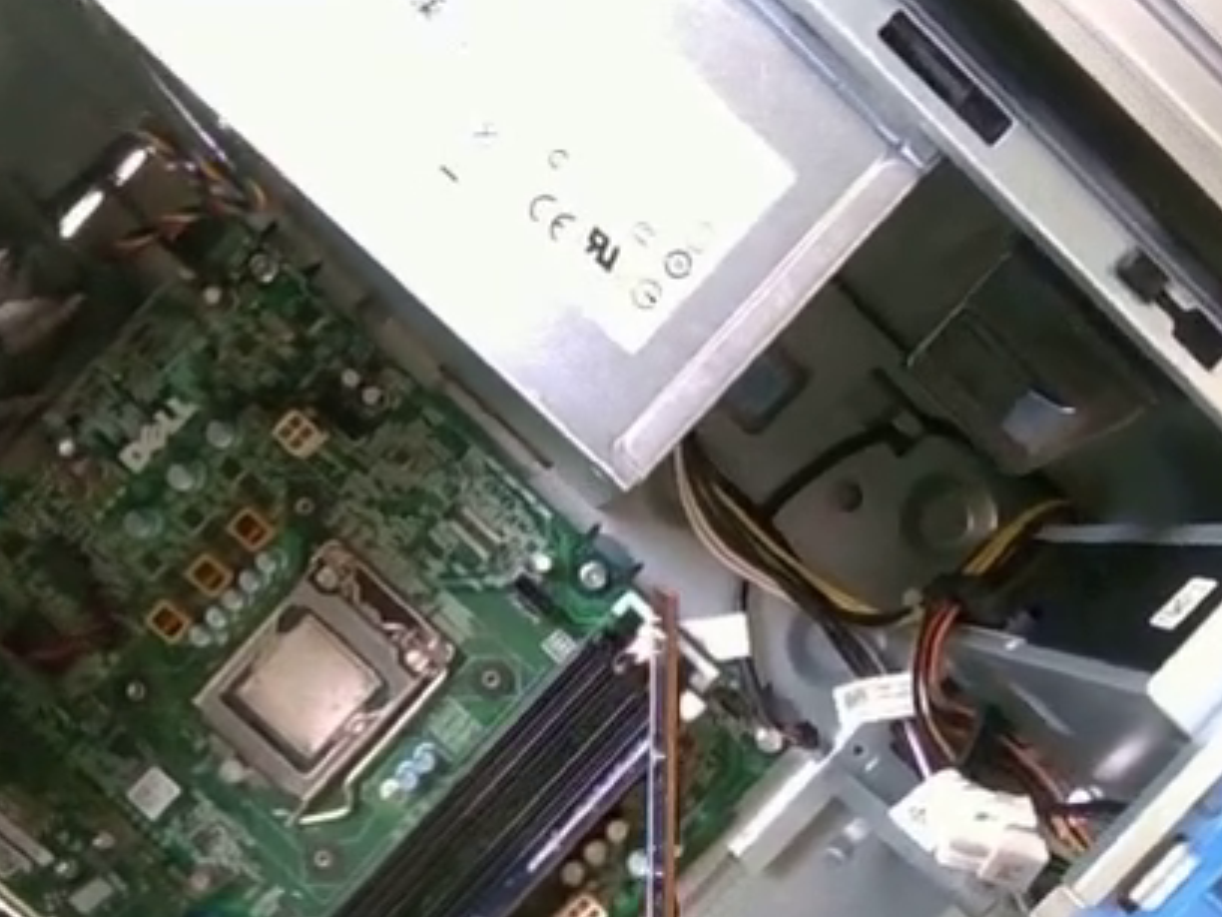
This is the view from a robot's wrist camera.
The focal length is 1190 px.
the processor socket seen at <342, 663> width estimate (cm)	6.8
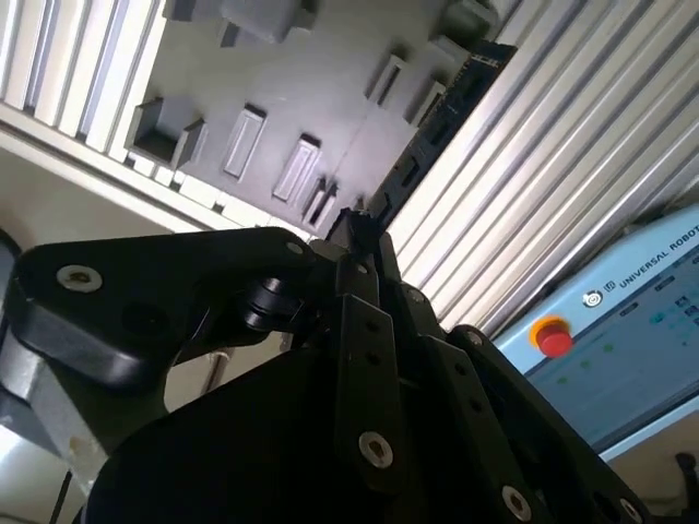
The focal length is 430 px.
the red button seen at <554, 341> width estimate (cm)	2.9
